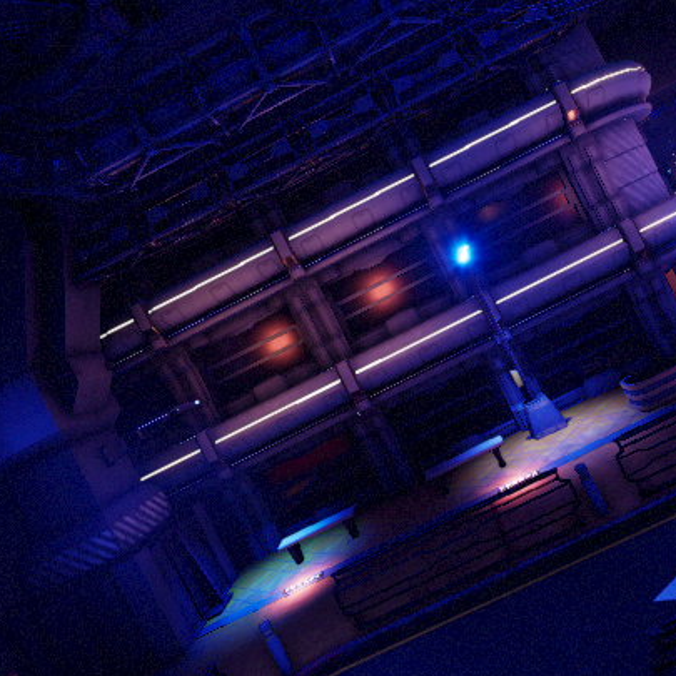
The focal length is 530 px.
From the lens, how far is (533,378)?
1699 centimetres

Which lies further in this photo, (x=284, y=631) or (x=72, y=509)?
(x=72, y=509)

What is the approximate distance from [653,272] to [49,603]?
19654mm

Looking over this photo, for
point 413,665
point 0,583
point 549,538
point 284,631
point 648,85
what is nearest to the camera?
point 413,665

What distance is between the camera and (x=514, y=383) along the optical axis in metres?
16.2

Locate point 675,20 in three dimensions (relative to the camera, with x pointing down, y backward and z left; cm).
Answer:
(-1380, -2166, -1468)

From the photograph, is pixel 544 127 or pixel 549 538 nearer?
pixel 549 538

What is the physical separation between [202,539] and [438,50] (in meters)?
15.9

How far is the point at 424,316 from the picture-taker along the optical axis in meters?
17.5

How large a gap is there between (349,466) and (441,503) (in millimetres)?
4430

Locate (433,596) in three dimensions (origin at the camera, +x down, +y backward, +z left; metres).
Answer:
(5.00, -10.23, -1.88)

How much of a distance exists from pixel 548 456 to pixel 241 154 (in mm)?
11683

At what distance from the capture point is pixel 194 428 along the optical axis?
60.7 ft

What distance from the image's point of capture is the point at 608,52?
23.4m

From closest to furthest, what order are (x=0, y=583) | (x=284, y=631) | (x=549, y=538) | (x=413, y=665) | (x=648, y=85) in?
(x=413, y=665)
(x=549, y=538)
(x=284, y=631)
(x=0, y=583)
(x=648, y=85)

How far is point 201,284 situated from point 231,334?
6.79ft

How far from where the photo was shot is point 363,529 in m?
16.0

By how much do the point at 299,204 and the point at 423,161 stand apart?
4.49 meters

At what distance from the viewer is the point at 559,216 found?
1691 cm

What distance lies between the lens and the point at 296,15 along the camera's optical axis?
9.17 metres

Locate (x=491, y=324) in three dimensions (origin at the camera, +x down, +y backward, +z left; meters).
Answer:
(-0.42, -16.10, -4.80)

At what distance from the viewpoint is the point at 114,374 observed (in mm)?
18549

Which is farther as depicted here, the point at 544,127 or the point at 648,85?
the point at 648,85
